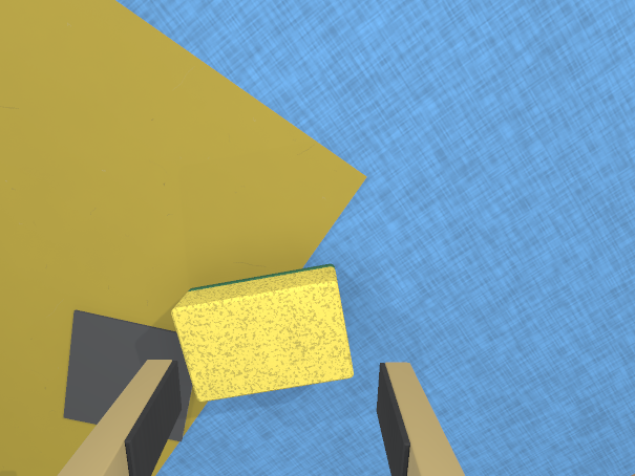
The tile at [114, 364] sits 0.30 m from the camera.
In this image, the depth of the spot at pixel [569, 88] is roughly 0.26 m.
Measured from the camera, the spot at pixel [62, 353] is 0.30 m away.
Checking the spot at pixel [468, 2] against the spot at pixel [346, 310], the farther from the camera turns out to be the spot at pixel [346, 310].
